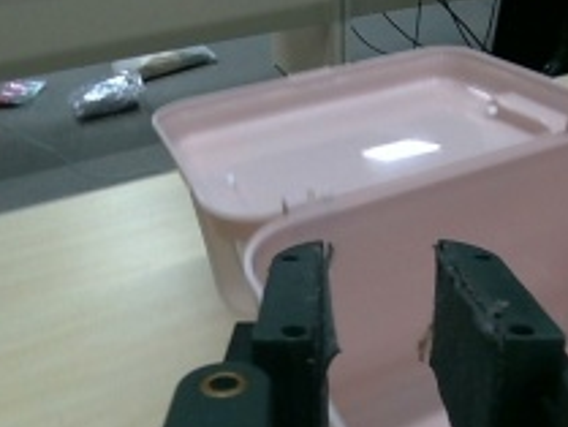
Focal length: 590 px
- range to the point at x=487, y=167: 25.1 centimetres
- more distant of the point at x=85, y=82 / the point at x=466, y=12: The point at x=85, y=82
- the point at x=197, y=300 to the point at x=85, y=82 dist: 191.9 centimetres
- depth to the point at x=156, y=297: 38.0 centimetres
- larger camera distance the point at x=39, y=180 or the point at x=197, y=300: The point at x=39, y=180
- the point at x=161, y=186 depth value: 48.4 centimetres
